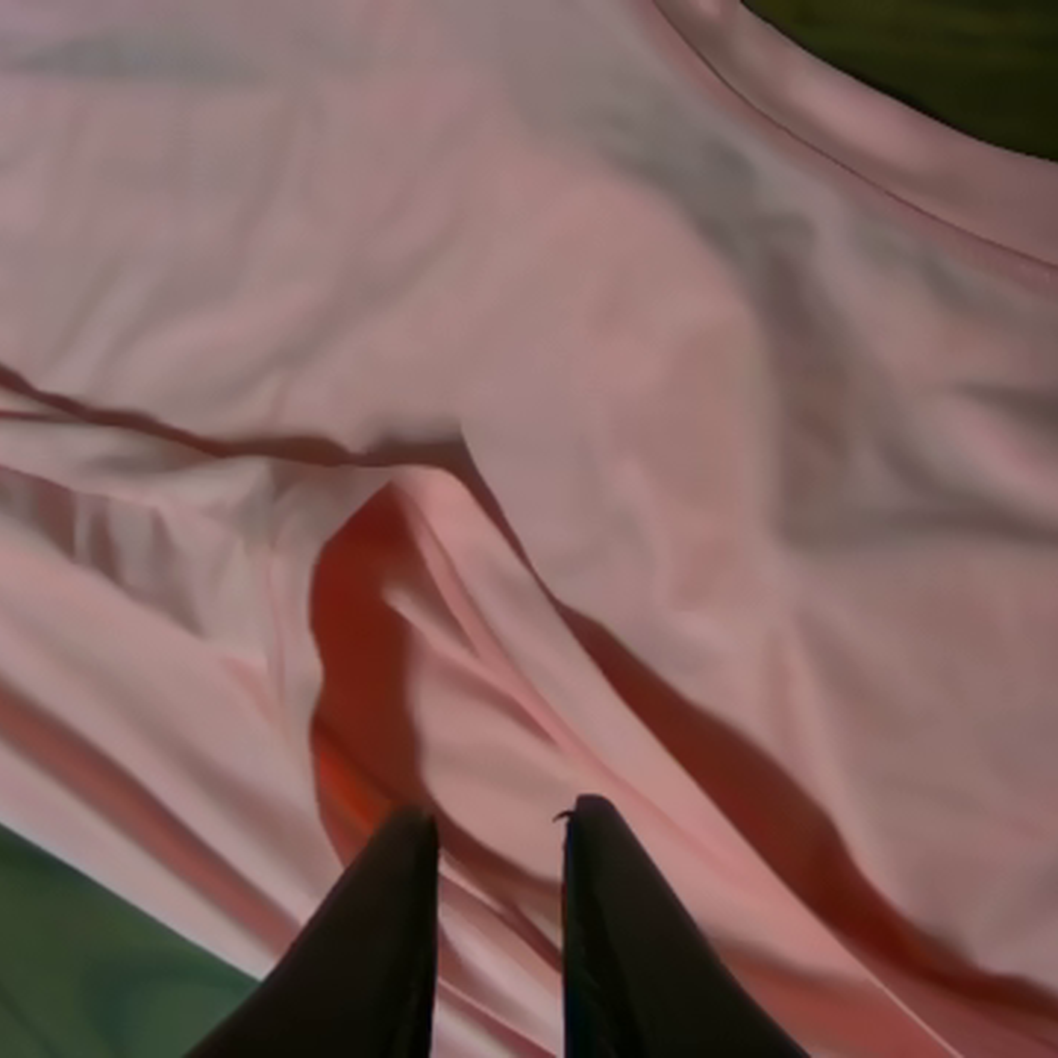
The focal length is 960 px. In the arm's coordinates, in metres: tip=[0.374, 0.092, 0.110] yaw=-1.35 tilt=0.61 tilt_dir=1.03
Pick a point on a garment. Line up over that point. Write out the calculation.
Garment: pixel (386, 401)
Spot straight below the gripper: (756, 679)
Offset right in the image ≈ -0.094 m
Offset up in the image ≈ 0.062 m
Image right, in the arm's axes = (cos(yaw), sin(yaw)) = (cos(-1.35), sin(-1.35)) = (0.219, -0.976)
Image up, in the arm's axes = (-sin(yaw), cos(yaw)) = (0.976, 0.219)
Move = offset right · image right + offset up · image up = -0.094 · (0.219, -0.976) + 0.062 · (0.976, 0.219) = (0.040, 0.105) m
Target = tip + move = (0.374, 0.092) + (0.040, 0.105) = (0.414, 0.197) m
Distance to move = √(0.040² + 0.105²) = 0.112 m
Already lined up (within 0.02 m)? 0.112 ≥ 0.02, so no
